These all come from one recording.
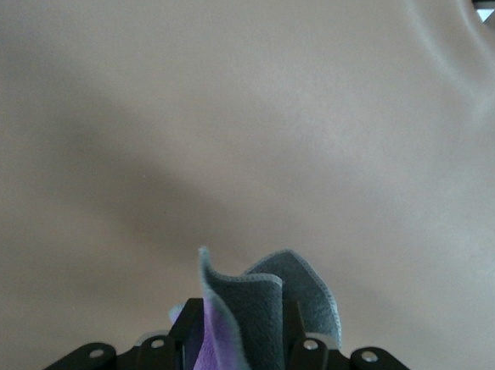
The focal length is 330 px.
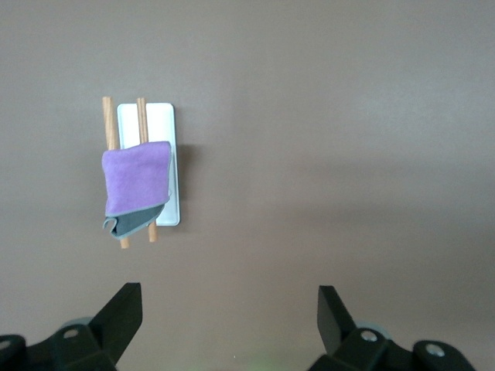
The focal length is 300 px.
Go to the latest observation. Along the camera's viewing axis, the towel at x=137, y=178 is 46 cm out.
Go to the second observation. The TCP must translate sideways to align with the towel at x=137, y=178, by 16 cm to the left.
